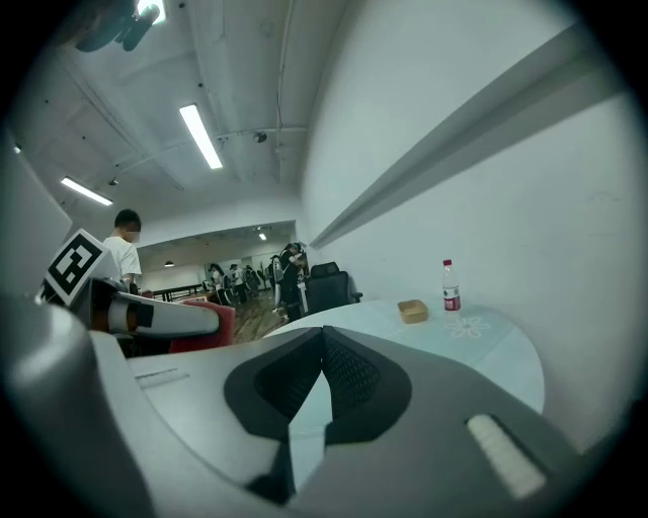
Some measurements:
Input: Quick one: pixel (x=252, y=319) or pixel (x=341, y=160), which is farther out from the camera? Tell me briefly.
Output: Probably pixel (x=252, y=319).
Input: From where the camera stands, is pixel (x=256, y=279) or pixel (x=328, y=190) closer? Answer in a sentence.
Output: Pixel (x=328, y=190) is in front.
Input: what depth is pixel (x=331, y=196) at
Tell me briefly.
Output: Somewhere near 5.3ft.
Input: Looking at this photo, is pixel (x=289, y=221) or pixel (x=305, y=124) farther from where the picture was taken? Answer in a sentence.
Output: The farther one is pixel (x=289, y=221).
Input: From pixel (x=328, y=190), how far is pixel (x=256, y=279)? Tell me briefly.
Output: Just about 12.6ft.
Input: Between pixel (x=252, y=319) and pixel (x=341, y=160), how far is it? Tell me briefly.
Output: About 11.9ft, straight-line.
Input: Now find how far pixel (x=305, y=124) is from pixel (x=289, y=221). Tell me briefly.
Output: Around 6.5ft, point to point.
